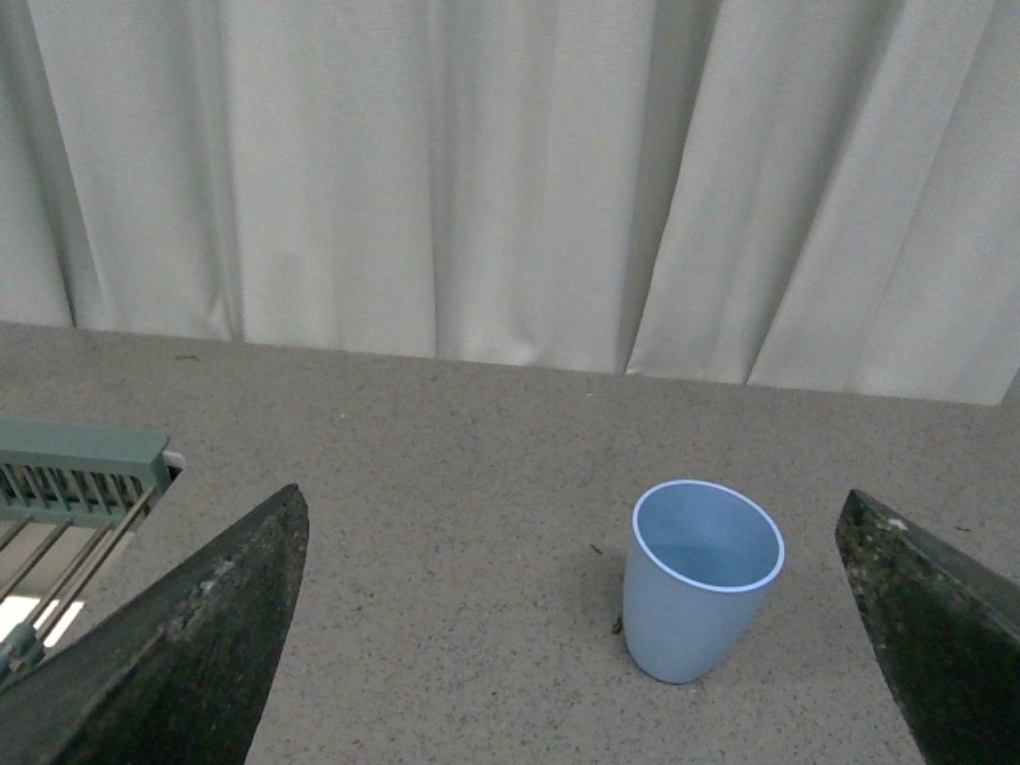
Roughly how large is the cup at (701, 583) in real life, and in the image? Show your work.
Actual size ≈ 11.3 cm
Opposite edges: (688, 680), (715, 484)
Size in the image = √((715 - 688)² + (680 - 484)²) = 198 px
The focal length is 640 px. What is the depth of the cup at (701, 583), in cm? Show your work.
Depth = focal length × actual size / size in the image = 640 × 11.3 / 198 = 36.5 cm
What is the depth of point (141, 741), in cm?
6.2
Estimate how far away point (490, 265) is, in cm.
61.9
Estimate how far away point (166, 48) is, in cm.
53.4
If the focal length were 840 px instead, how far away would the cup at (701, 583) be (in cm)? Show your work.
Depth = focal length × actual size / size in the image = 840 × 11.3 / 198 = 47.9 cm
